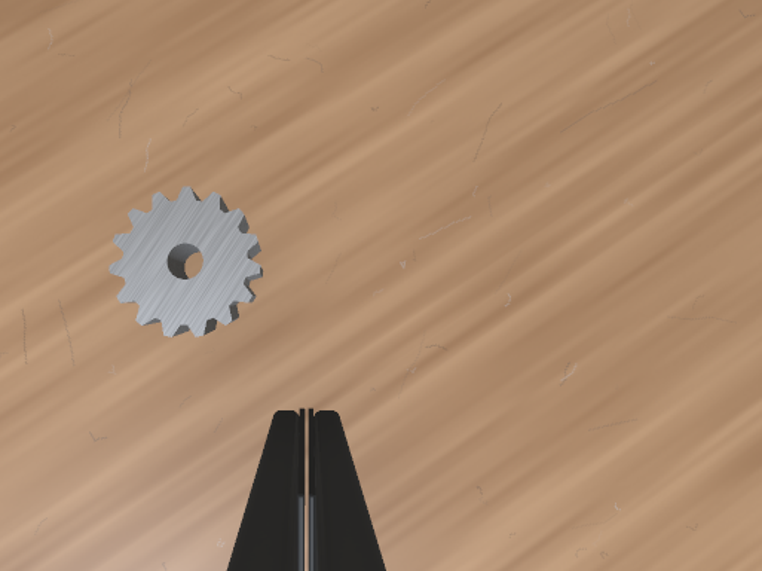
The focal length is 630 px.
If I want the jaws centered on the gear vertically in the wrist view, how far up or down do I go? Up by 45 millimetres
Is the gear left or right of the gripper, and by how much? Left by 27 millimetres
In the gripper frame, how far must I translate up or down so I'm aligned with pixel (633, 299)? Up by 29 millimetres
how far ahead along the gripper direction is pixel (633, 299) About 15 millimetres
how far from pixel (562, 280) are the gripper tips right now About 71 millimetres
